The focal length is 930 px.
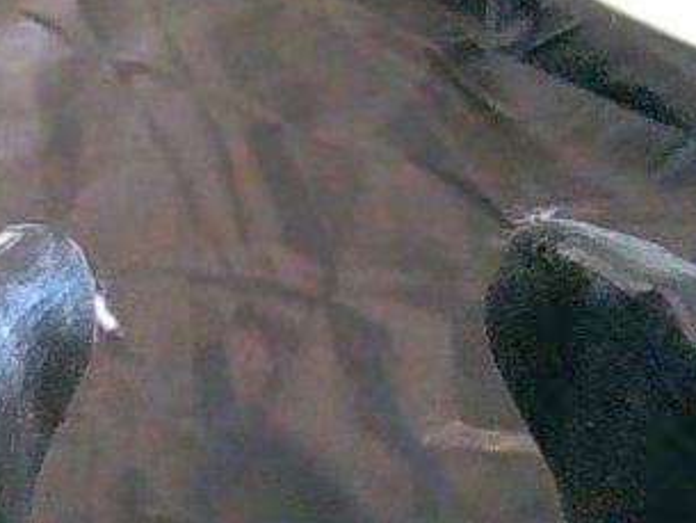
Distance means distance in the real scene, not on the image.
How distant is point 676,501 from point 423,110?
0.187 metres

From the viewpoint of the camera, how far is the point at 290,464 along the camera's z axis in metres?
0.160

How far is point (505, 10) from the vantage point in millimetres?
298

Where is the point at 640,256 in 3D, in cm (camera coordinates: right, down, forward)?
(2.5, 0.0, 8.4)

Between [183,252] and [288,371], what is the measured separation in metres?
0.037

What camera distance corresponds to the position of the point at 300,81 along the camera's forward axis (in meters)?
0.255

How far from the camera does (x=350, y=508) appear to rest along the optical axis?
0.513 feet

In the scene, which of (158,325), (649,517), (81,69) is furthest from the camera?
(81,69)

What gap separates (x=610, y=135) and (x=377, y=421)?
11.1cm

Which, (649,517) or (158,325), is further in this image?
(158,325)

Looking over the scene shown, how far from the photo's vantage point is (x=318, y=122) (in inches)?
9.39

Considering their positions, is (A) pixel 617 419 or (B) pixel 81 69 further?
(B) pixel 81 69

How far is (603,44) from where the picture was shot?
0.885 ft

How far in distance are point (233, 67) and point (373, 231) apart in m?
0.078

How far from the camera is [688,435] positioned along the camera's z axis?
7.2 centimetres

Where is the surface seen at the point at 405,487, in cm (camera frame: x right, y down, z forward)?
(0.9, 3.8, 16.1)

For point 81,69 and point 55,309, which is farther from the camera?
point 81,69

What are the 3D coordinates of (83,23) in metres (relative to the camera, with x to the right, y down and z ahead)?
(-0.077, -0.070, 0.263)

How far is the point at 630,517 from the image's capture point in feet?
0.261

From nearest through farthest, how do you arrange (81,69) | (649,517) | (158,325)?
(649,517), (158,325), (81,69)

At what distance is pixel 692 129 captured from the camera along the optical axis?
237mm

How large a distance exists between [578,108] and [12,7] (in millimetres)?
163

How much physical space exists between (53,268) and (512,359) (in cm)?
4.9
